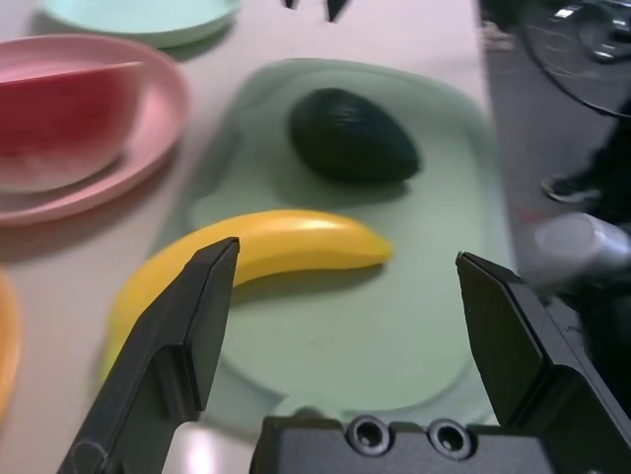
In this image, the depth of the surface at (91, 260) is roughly 23.0 cm.
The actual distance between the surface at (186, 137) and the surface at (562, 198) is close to 157.0 cm.
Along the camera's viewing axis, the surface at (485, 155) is 30.6 cm out.
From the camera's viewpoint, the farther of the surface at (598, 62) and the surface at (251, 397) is the surface at (598, 62).
